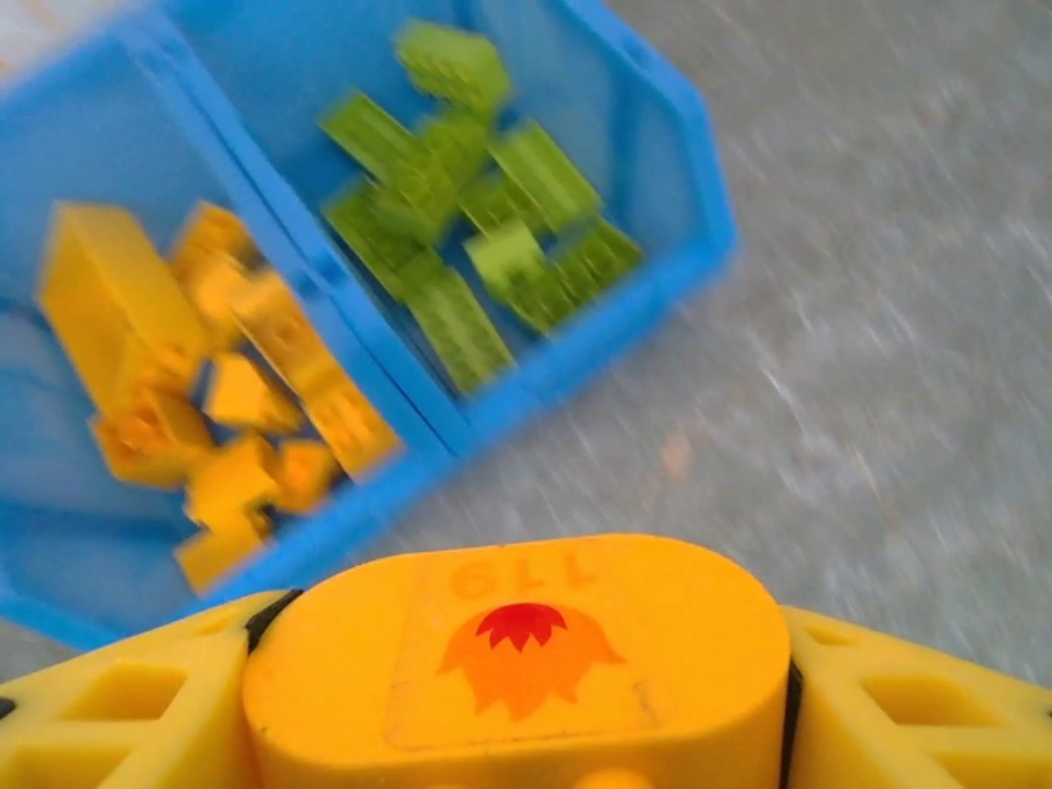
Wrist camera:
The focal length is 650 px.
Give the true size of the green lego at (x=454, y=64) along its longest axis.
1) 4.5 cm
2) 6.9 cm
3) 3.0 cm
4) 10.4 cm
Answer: 2) 6.9 cm
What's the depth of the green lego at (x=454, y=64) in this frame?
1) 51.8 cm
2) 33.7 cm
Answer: 2) 33.7 cm
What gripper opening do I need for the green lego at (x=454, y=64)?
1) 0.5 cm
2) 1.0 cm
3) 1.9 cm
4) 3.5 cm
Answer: 4) 3.5 cm
